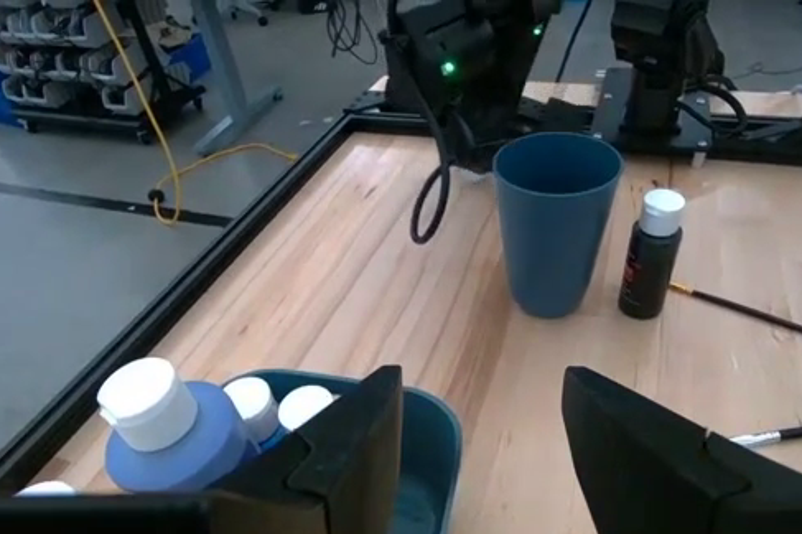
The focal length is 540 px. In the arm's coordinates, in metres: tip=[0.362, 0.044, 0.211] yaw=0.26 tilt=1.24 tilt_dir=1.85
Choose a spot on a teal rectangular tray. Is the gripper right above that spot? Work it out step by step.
Teal rectangular tray: pixel (419, 454)
Spot straight below the gripper: below the picture
Offset right in the picture ~ -0.033 m
Offset up in the picture ~ 0.109 m
Picture right, in the arm's axes = (cos(yaw), sin(yaw)) = (cos(0.26), sin(0.26)) = (0.966, 0.257)
Picture up, in the arm's axes = (-sin(yaw), cos(yaw)) = (-0.257, 0.966)
Move = offset right * picture right + offset up * picture up = -0.033 * (0.966, 0.257) + 0.109 * (-0.257, 0.966) = (-0.060, 0.097) m
Goal = tip + move = (0.362, 0.044) + (-0.060, 0.097) = (0.302, 0.141) m
Distance to move = sqrt((-0.060)**2 + 0.097**2) = 0.114 m
Lined up (within 0.02 m)? 0.114 >= 0.02, so no
